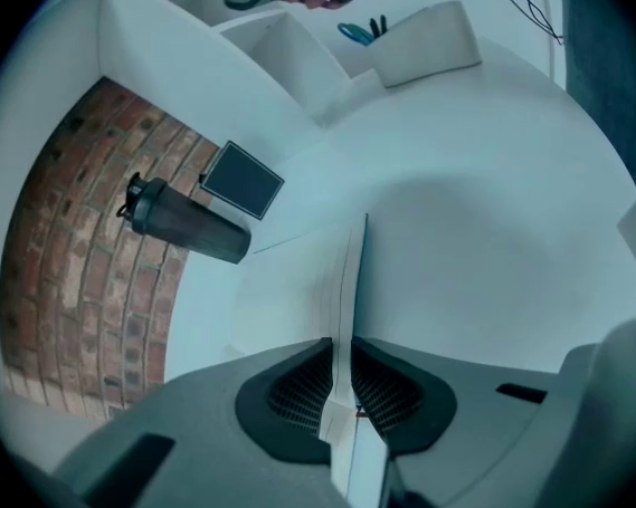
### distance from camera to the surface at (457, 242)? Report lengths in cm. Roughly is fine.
10cm.

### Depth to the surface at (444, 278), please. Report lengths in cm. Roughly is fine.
10cm.

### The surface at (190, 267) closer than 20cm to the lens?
No.

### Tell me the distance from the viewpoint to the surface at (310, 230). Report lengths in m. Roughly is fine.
0.20m.

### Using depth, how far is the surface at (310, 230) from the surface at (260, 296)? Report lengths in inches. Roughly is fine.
4in.

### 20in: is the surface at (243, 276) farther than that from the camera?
No.

